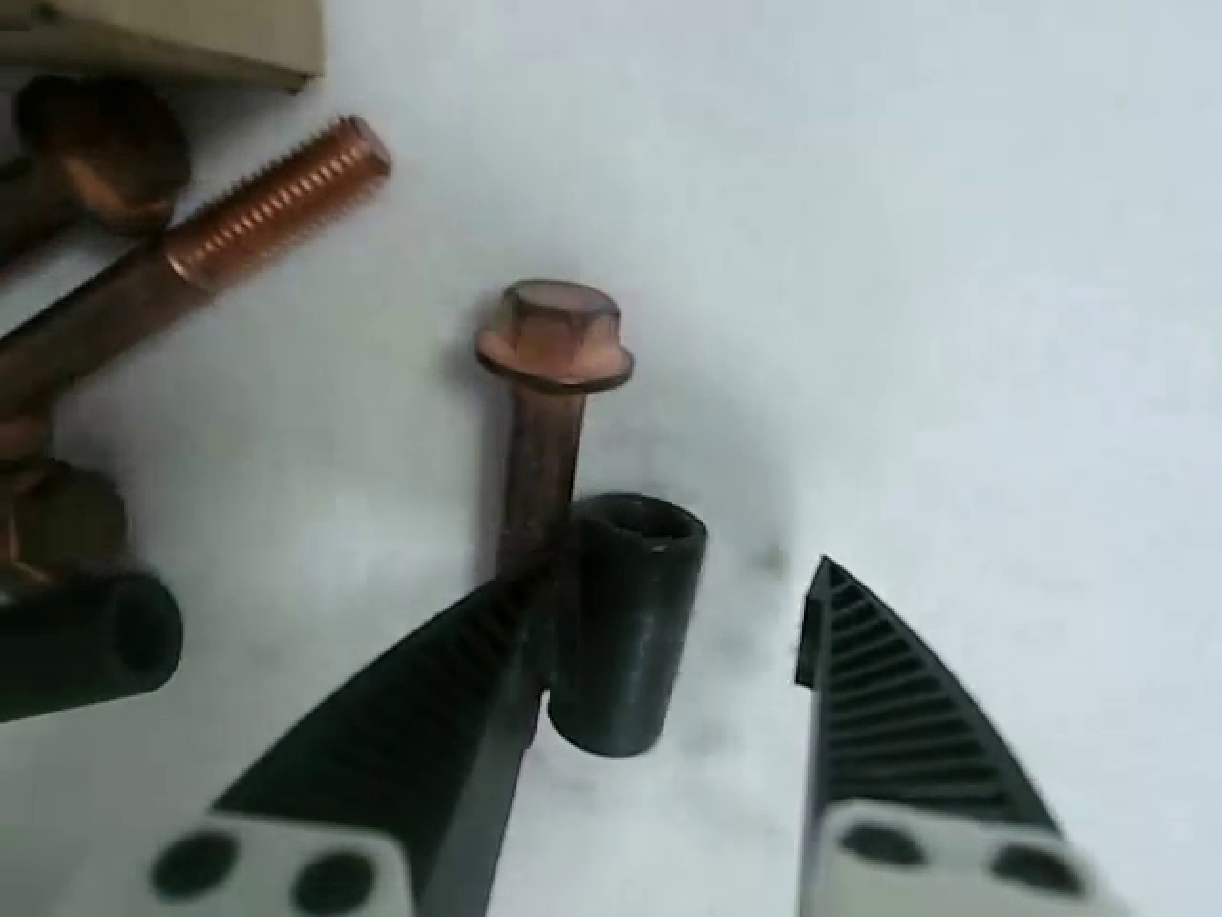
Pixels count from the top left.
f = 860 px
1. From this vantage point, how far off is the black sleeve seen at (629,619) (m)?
0.125 meters.
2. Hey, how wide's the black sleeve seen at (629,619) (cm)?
1.9 centimeters.
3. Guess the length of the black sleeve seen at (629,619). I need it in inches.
1.6 inches.
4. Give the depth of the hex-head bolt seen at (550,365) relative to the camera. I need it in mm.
121 millimeters.
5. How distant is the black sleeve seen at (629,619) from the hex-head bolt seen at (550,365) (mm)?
38 millimeters.
